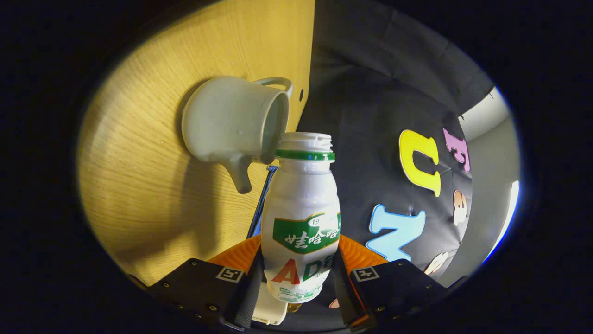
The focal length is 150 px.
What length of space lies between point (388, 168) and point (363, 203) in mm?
174

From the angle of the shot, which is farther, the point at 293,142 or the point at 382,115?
the point at 382,115

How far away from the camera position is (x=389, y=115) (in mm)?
514

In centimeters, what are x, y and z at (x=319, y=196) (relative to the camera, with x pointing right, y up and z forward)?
(1.3, -1.7, 8.3)

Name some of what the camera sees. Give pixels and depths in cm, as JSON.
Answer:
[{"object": "pale teapot", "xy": [227, 120], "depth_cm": 7.0}, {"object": "white bottle", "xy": [301, 218], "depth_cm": 7.9}]

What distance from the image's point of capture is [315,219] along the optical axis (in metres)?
0.080

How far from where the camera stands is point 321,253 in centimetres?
8.6

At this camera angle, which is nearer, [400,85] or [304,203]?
[304,203]

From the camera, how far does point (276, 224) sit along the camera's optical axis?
8.3 centimetres

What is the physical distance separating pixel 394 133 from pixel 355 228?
449 millimetres

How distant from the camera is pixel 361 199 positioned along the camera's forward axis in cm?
44.2

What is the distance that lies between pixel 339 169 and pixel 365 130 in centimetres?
22.2

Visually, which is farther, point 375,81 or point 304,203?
point 375,81

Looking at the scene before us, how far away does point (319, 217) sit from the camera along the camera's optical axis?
0.266ft

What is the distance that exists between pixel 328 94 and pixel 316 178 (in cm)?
58.3

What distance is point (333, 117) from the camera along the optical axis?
1.790ft

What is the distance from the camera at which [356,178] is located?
46.6 centimetres

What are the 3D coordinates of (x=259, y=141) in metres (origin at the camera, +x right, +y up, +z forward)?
(-0.020, 0.017, 0.072)
